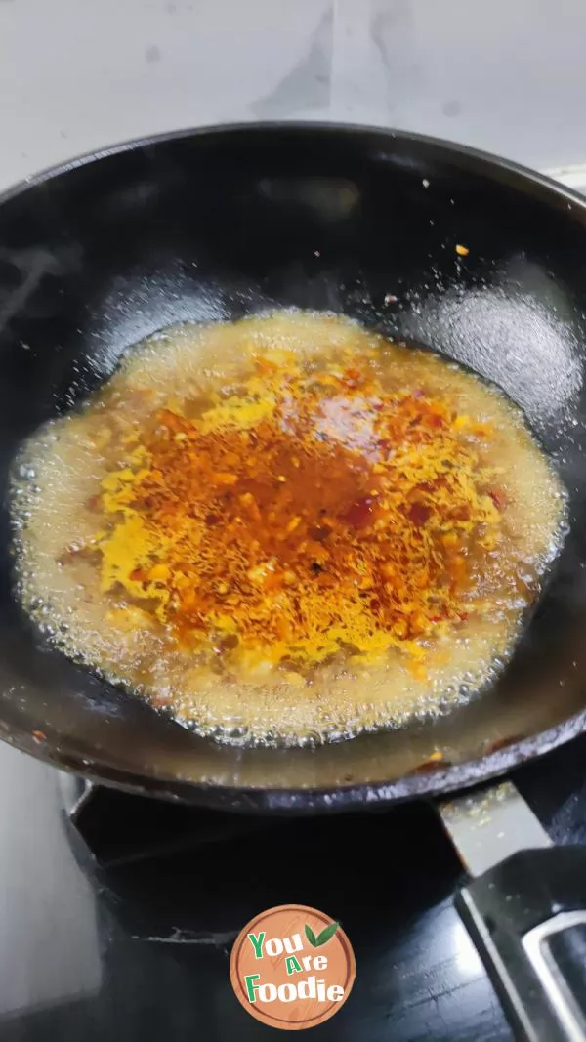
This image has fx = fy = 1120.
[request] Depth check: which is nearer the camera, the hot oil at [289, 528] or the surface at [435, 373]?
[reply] the hot oil at [289, 528]
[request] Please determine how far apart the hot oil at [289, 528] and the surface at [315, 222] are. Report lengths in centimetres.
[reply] around 13.7 cm
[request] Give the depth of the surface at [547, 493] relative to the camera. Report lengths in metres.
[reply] around 0.415 m
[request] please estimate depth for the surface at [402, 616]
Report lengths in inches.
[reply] around 15.0 in
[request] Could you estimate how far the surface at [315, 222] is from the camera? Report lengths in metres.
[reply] around 0.454 m
